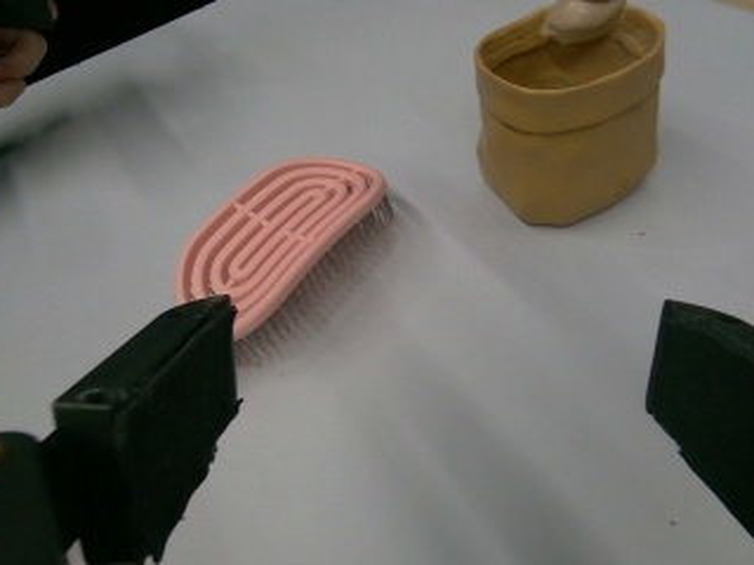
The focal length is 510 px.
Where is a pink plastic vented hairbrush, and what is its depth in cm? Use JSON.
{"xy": [312, 205], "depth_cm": 24.5}
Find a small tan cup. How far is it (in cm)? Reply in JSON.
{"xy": [569, 95], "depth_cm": 19.4}
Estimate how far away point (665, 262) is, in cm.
22.8
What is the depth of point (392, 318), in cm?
23.9
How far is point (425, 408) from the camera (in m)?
0.210
